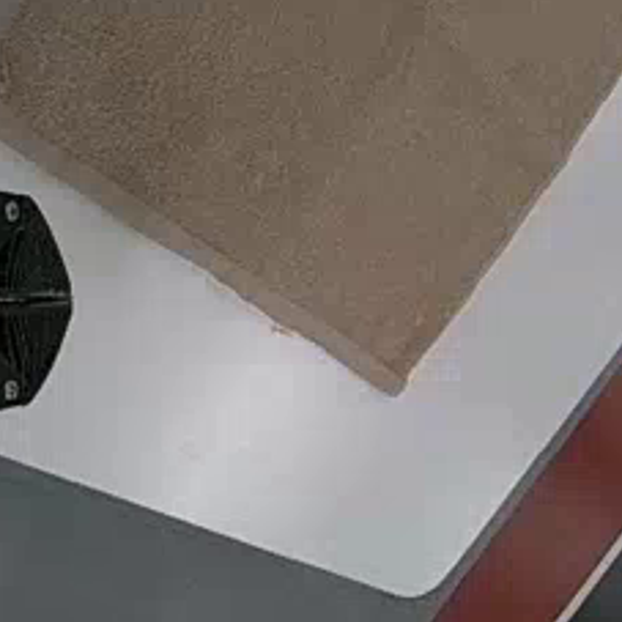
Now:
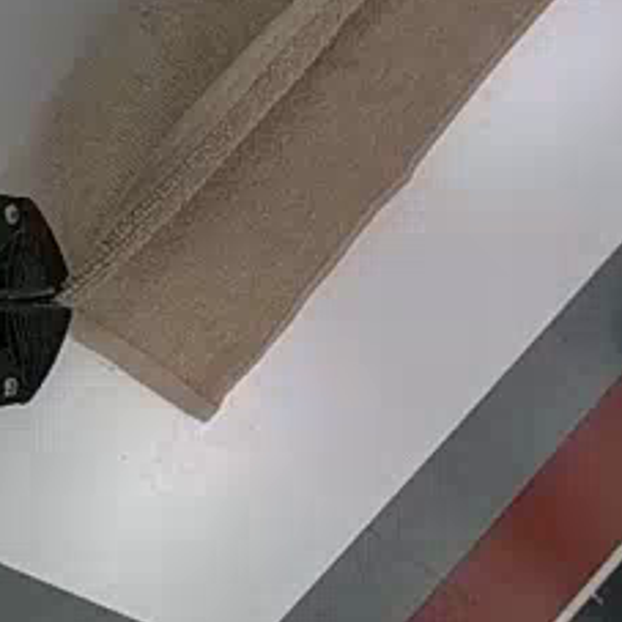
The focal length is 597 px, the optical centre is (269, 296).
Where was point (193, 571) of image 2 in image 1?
[390, 529]
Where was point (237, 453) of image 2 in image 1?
[425, 424]
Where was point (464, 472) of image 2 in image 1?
hidden
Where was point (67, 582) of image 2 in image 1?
[296, 551]
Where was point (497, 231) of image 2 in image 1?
out of view
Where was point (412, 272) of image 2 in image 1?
[565, 245]
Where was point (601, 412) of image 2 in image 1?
out of view
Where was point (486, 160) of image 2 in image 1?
out of view
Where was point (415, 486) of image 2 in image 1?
hidden
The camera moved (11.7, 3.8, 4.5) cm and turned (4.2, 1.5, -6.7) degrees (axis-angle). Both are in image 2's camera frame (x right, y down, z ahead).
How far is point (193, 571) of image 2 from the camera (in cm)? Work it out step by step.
Match in image 1: (390, 529)
Lens distortion: small
With the camera's turn undone = (390, 529) rotated by (-4.2, -1.5, 6.7) degrees = (346, 592)
Disparity in x = 346 - 193 = 153 px
Pixels from centre = 346 - 269 = 77 px
Depth = (focal length · move right - pixels from centre · move ahead) / disparity = (597 · 11.7 - 77 · 4.5) / 153 = (6984.9 - 346.5) / 153 = 6638.4 / 153 = 43.4 cm
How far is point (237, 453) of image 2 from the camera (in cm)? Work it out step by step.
Match in image 1: (425, 424)
Lens distortion: small
With the camera's turn undone = (425, 424) rotated by (-4.2, -1.5, 6.7) degrees = (393, 486)
Disparity in x = 393 - 237 = 156 px
Pixels from centre = 393 - 269 = 124 px
Depth = (focal length · move right - pixels from centre · move ahead) / disparity = (597 · 11.7 - 124 · 4.5) / 156 = (6984.9 - 558) / 156 = 6426.9 / 156 = 41.2 cm
